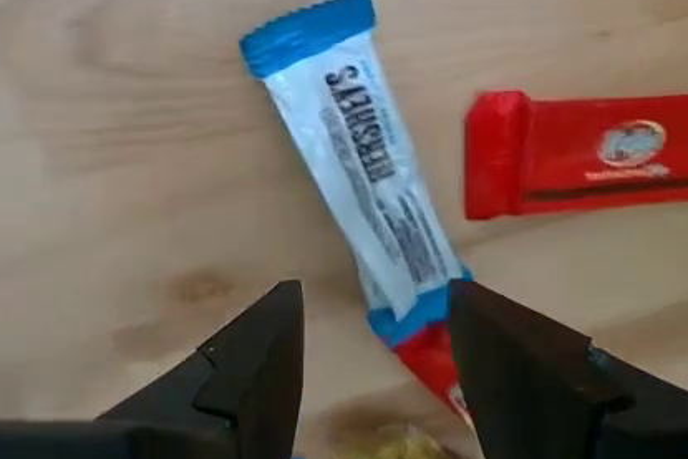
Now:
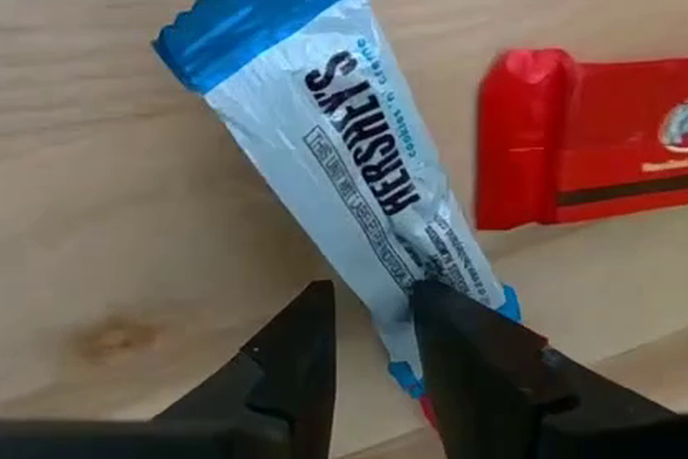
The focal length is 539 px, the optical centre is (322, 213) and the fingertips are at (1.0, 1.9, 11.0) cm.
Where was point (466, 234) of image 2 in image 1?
[431, 210]
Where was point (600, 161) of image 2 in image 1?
[553, 171]
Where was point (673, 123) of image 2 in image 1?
[609, 144]
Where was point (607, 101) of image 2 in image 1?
[555, 128]
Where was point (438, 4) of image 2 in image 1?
[434, 60]
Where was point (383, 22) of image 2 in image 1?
[385, 61]
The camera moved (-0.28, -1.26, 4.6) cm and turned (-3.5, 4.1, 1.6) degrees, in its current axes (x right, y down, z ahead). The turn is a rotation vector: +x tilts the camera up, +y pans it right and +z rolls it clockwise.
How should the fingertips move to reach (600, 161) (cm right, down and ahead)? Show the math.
Same point in image 1: (553, 171)
Lens distortion: small
Without the rotation = (553, 171) rotated by (3.5, -4.1, -1.6) degrees = (508, 133)
Disparity in x = 508 - 600 = -92 px
Pixels from centre = 508 - 322 = 186 px
Depth = (focal length × move right - pixels from centre × move ahead) / disparity = (539 × (-0.28) - 186 × 4.6) / (-92) = (-150.92 - 855.6) / (-92) = -1006.52 / (-92) = 10.9 cm
Right of the camera = (x - centre x) × depth / focal length = (600 - 322) × 10.9 / 539 = 5.6 cm
Down from the camera = (y - centre y) × depth / focal length = (161 - 213) × 10.9 / 539 = -1.1 cm
Offset = (right, down, depth) - fingertips = (5.6, -1.1, 10.9) - (1.0, 1.9, 11.0) = (4.6, -3.0, -0.1) cm
Would the fingertips close on that exact spot? no
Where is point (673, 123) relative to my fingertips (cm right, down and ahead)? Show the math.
Same point in image 1: (609, 144)
Lens distortion: small
Without the rotation = (609, 144) rotated by (3.5, -4.1, -1.6) degrees = (561, 106)
Disparity in x = 561 - 673 = -112 px
Pixels from centre = 561 - 322 = 239 px
Depth = (focal length × move right - pixels from centre × move ahead) / disparity = (539 × (-0.28) - 239 × 4.6) / (-112) = (-150.92 - 1099.4) / (-112) = -1250.32 / (-112) = 11.2 cm
Right of the camera = (x - centre x) × depth / focal length = (673 - 322) × 11.2 / 539 = 7.3 cm
Down from the camera = (y - centre y) × depth / focal length = (123 - 213) × 11.2 / 539 = -1.9 cm
Offset = (right, down, depth) - fingertips = (7.3, -1.9, 11.2) - (1.0, 1.9, 11.0) = (6.3, -3.8, 0.2) cm
Would the fingertips close on that exact spot? no
